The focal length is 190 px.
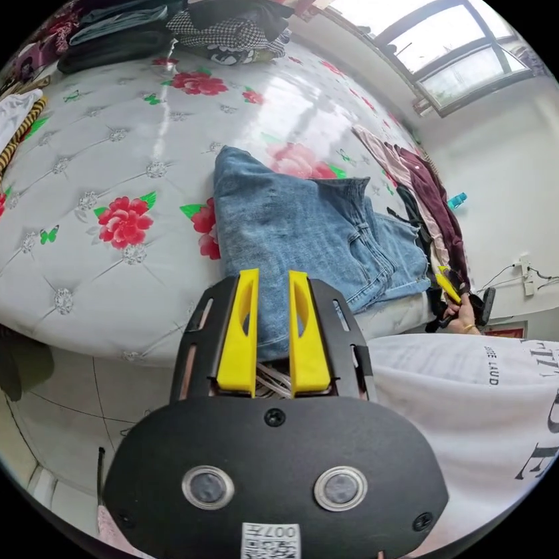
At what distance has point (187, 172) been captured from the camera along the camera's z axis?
9.54 inches

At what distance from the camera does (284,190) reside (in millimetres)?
244

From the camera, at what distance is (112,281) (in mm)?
173

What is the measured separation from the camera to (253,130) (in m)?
0.32

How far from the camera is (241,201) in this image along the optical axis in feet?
0.73

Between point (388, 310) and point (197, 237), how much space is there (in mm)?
439

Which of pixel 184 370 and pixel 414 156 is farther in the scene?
pixel 414 156

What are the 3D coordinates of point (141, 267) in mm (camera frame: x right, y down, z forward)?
(-170, -14, 195)

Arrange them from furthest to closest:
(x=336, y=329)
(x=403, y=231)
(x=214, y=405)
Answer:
(x=403, y=231), (x=336, y=329), (x=214, y=405)

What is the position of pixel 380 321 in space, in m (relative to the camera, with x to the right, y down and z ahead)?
(0.236, 0.099, 0.397)

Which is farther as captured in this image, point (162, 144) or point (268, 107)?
point (268, 107)

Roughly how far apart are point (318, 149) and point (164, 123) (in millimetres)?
361

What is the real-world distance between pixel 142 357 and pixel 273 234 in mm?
233

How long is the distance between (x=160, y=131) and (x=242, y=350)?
37.5cm

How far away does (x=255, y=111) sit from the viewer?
1.094 ft

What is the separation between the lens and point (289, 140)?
1.182 feet

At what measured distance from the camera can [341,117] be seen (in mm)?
539

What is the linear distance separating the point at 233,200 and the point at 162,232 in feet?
0.34

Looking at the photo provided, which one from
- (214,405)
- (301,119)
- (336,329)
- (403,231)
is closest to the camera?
(214,405)

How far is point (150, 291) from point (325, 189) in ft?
1.07

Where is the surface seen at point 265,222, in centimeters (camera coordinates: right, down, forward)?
(-1.9, -7.3, 23.4)

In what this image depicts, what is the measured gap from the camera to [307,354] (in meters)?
0.07

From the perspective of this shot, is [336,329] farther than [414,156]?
No
